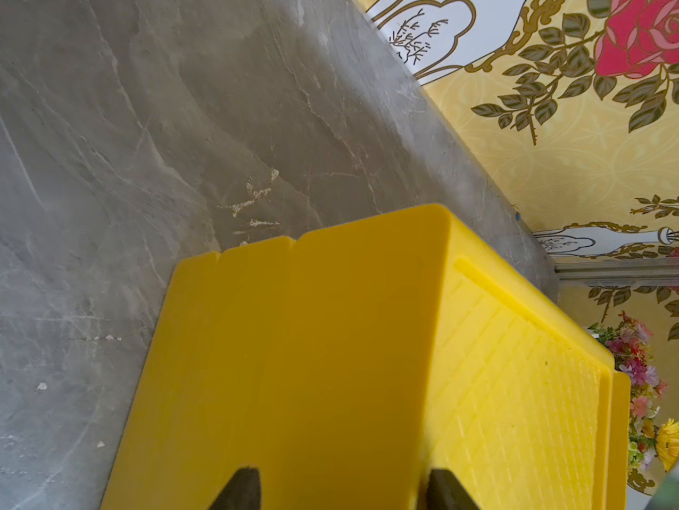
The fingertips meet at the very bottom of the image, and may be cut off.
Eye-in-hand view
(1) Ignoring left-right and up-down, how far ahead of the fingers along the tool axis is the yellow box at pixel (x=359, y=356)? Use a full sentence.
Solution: The yellow box at pixel (x=359, y=356) lies ahead of the gripper tips, along the gripper axis, by 0.7 in.
